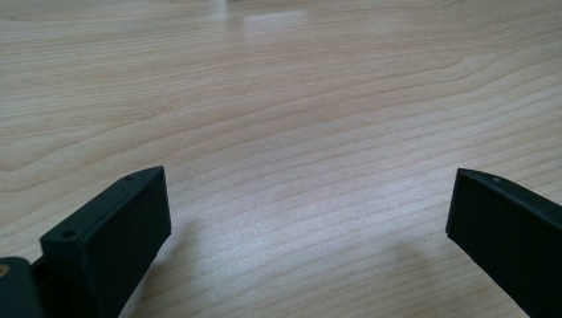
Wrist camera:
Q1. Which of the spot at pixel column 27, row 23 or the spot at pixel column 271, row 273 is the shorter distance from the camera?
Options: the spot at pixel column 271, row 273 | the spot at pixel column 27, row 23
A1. the spot at pixel column 271, row 273

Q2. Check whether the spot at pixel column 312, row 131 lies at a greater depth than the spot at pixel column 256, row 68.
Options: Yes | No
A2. No

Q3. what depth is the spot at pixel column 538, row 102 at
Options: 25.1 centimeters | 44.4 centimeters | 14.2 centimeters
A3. 14.2 centimeters

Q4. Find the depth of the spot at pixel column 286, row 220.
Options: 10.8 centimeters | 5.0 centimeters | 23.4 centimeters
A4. 10.8 centimeters

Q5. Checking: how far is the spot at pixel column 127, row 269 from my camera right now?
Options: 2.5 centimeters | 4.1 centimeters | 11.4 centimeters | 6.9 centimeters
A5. 6.9 centimeters

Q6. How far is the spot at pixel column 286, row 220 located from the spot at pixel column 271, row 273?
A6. 2.0 centimeters

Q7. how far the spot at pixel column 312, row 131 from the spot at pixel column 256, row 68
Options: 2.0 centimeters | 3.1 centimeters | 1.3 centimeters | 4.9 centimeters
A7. 4.9 centimeters

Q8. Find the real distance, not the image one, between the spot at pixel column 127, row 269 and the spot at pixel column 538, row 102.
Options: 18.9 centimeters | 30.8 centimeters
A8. 18.9 centimeters

